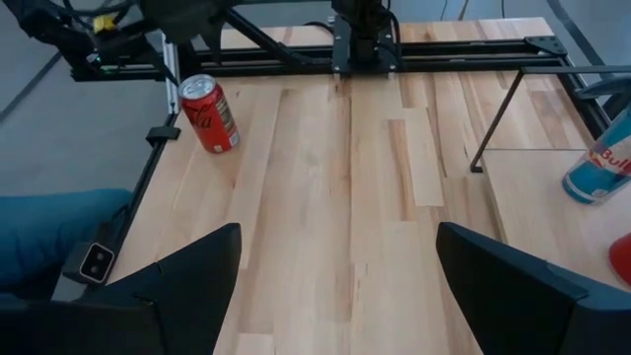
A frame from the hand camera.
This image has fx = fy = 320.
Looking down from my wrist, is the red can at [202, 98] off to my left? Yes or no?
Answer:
yes
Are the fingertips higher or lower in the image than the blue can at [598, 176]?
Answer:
In the image, the fingertips appear lower than the blue can at [598, 176].
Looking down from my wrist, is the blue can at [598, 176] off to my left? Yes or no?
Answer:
no
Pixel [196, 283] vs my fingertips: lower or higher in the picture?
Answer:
Pixel [196, 283] is lower in the picture.
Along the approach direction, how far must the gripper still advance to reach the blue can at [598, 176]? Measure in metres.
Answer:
The blue can at [598, 176] is 0.242m ahead.
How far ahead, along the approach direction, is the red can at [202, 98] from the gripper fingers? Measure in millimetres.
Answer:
376mm along the approach axis.
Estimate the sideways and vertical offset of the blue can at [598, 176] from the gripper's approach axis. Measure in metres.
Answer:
Move 0.315m right and 0.066m down.
